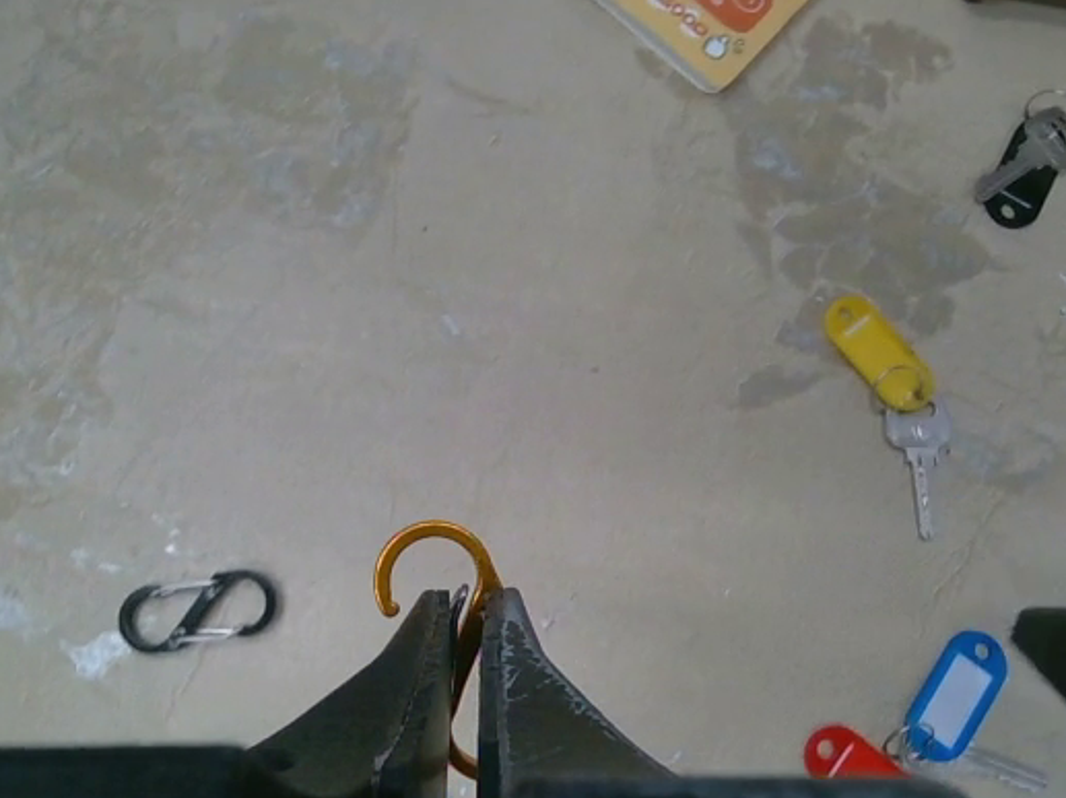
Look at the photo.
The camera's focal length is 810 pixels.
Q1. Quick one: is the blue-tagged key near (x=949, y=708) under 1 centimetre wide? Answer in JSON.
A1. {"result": false}

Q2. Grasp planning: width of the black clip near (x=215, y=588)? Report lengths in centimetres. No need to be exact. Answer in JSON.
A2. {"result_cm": 2}

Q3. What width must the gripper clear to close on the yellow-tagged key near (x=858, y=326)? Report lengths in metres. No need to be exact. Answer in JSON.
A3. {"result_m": 0.02}

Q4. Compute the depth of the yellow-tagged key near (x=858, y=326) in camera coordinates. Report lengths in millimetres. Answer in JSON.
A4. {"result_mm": 292}

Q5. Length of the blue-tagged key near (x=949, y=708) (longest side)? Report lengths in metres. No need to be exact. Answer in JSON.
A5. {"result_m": 0.05}

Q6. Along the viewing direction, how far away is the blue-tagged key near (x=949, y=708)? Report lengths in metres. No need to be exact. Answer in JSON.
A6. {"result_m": 0.27}

